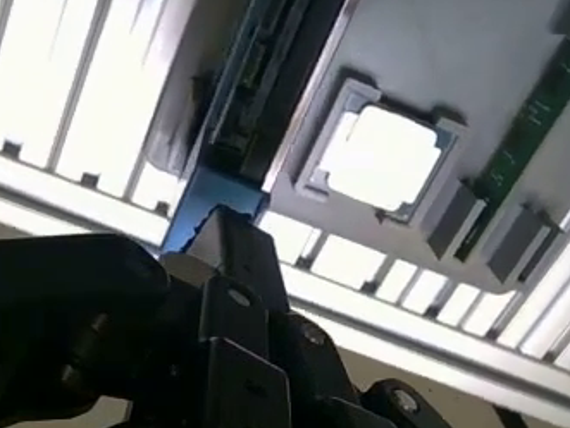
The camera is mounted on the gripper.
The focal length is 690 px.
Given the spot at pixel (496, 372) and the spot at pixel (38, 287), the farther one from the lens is the spot at pixel (496, 372).
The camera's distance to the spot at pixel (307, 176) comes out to 32 cm.
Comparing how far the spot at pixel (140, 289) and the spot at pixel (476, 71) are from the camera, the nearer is the spot at pixel (140, 289).
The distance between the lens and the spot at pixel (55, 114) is 32 cm.
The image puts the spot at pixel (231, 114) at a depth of 17 cm.
